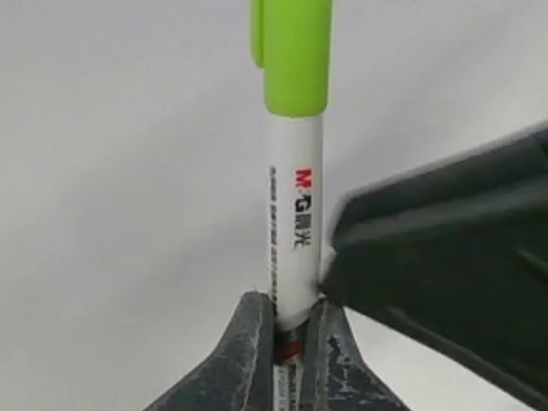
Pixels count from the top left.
Compute the depth of the point at 470,291 in camera coordinates. No need to be exact.
Answer:
14 cm
how far away is the point at 29,329 from the camera in this shot
No need to be exact.
Answer:
34 cm
Which of these two is further from the camera: the point at 543,37, the point at 338,276?
Answer:
the point at 543,37
So how far away from us is the point at 48,6 in this picture? No need to be exact.
Answer:
46 cm
The point at 453,121 is how far from the camera? No need to be exact.
Answer:
47 cm
what's the real distance the point at 453,121 to the point at 543,37
No need to be exact.
Answer:
13 cm
